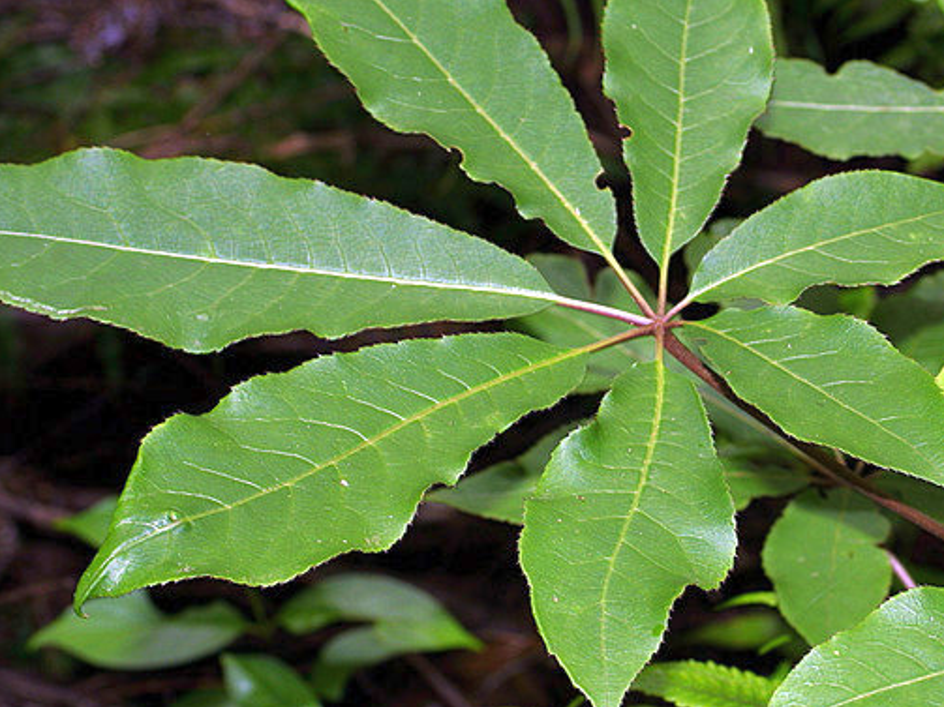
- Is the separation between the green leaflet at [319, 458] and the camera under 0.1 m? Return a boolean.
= False
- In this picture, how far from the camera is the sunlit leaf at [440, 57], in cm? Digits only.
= 32.7
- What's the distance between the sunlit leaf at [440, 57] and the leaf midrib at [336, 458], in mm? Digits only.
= 97
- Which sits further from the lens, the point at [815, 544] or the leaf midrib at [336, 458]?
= point at [815, 544]
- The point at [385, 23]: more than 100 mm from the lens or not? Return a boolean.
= True
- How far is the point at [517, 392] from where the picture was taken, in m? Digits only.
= 0.301
